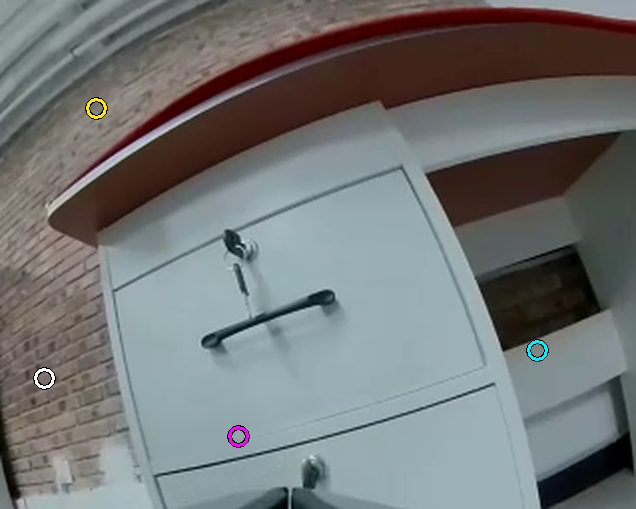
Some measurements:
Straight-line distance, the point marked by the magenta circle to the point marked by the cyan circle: 649 millimetres.
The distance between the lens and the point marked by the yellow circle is 1315 millimetres.
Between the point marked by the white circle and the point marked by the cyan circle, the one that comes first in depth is the point marked by the cyan circle.
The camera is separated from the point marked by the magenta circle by 205 millimetres.
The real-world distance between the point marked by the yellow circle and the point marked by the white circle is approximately 1317 millimetres.
